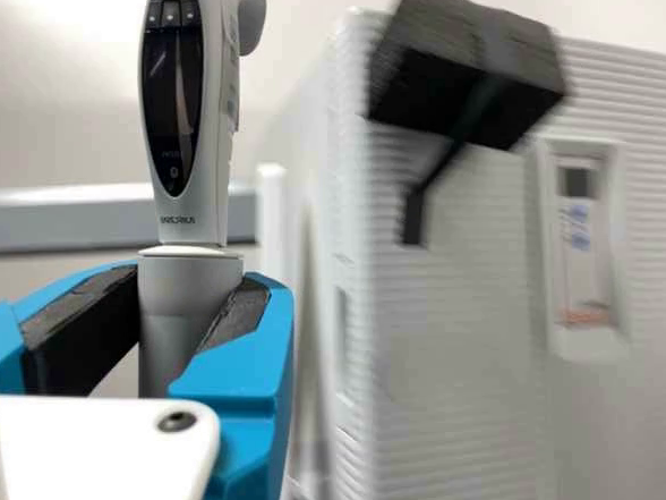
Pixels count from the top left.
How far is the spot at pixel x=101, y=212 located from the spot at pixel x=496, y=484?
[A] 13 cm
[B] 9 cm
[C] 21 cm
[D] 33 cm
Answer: D
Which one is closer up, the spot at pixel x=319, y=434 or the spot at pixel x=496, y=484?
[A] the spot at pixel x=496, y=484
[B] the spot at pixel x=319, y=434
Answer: A
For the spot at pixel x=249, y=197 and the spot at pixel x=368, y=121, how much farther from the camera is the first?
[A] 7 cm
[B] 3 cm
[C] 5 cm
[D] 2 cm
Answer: A
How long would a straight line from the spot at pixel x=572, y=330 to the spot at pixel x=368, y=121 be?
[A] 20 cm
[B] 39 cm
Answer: A
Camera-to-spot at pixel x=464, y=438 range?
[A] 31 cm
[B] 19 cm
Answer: A
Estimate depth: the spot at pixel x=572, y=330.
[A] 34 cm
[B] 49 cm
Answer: A
